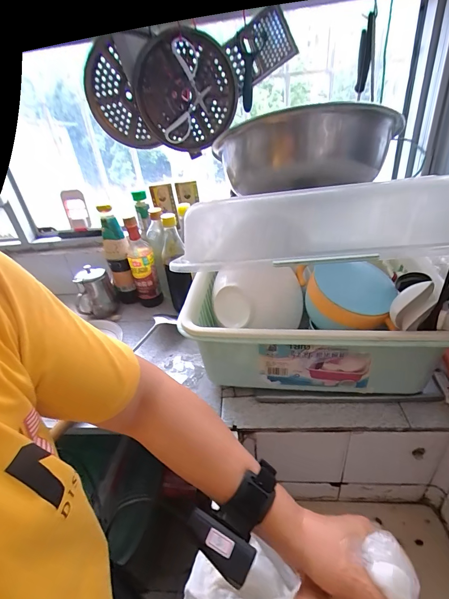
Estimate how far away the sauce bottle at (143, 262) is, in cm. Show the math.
Edges: (131, 217), (152, 308)
Actual size ≈ 23.4 cm
Size in pixels = √((152 − 131)² + (308 − 217)²) = 93 px
Focal length ≈ 310 px
Depth = focal length × actual size ÷ size in pixels = 310 × 23.4 ÷ 93 = 78.0 cm
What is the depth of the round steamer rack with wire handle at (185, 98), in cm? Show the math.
Edges: (189, 27), (189, 154)
Actual size ≈ 26.1 cm
Size in pixels = 154 − 27 = 127 px
Depth = focal length × actual size ÷ size in pixels = 310 × 26.1 ÷ 127 = 63.7 cm
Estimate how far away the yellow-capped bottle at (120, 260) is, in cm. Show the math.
Edges: (107, 204), (126, 304)
Actual size ≈ 25.7 cm
Size in pixels = √((126 − 107)² + (304 − 204)²) = 102 px
Depth = focal length × actual size ÷ size in pixels = 310 × 25.7 ÷ 102 = 78.1 cm
